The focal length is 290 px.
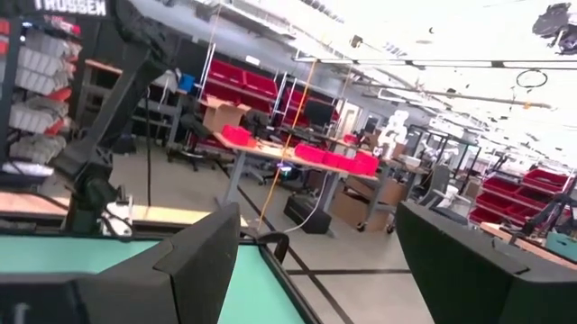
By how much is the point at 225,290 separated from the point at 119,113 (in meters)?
0.541

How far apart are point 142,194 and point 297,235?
1.471 m

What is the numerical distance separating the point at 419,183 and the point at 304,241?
1.855 metres

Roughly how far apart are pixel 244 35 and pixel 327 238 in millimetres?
3214

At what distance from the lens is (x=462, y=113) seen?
15.153 feet

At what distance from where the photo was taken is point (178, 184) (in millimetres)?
3008

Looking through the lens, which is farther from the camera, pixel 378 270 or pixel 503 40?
pixel 503 40

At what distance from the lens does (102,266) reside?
0.462 meters

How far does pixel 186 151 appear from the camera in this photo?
12.446ft

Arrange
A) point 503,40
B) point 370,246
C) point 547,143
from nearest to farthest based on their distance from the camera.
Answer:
1. point 370,246
2. point 503,40
3. point 547,143

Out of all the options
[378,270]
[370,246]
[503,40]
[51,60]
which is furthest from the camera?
[503,40]

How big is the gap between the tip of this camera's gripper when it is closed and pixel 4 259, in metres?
0.536

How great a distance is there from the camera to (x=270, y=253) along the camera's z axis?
651 millimetres

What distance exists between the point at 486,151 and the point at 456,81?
1.198 m

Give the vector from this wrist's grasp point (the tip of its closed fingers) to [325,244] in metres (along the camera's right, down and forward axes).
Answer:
(0.336, 0.778, 2.747)

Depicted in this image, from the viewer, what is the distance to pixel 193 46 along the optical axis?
3701 millimetres

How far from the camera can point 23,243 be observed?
1.489 feet

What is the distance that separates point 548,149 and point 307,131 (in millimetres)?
3557

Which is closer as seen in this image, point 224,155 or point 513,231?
point 513,231

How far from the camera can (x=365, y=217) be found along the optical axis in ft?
11.453

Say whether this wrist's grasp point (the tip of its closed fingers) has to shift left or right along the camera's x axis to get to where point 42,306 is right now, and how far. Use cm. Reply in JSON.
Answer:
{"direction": "left", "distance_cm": 4.1}

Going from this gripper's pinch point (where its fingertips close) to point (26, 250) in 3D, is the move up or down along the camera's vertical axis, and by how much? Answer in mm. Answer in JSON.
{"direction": "down", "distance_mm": 116}

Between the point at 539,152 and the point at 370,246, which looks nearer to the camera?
the point at 370,246

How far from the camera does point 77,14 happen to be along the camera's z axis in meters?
0.427

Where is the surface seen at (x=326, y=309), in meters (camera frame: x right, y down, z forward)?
(0.246, 0.971, 1.924)

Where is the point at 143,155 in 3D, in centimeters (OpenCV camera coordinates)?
(-177.4, -9.9, 351.9)

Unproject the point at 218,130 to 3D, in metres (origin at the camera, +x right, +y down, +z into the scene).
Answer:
(-0.631, -0.296, 2.582)
